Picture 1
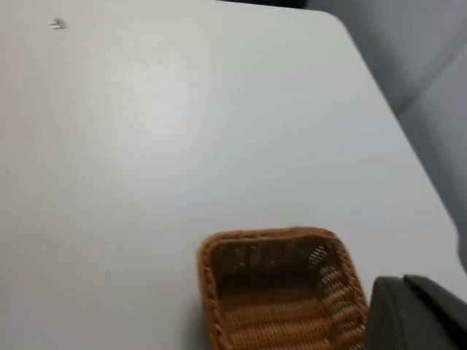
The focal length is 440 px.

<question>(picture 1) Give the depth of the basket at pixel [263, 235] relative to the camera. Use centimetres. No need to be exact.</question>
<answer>51 centimeters</answer>
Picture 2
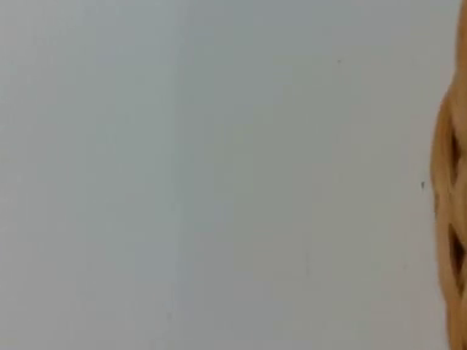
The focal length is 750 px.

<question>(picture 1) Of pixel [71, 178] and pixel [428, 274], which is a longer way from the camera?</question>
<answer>Pixel [428, 274]</answer>
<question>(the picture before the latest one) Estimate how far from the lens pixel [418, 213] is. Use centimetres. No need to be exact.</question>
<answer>70 centimeters</answer>
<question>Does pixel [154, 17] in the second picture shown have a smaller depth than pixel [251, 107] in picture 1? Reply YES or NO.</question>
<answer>YES</answer>
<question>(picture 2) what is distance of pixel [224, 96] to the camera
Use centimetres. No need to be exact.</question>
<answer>15 centimeters</answer>
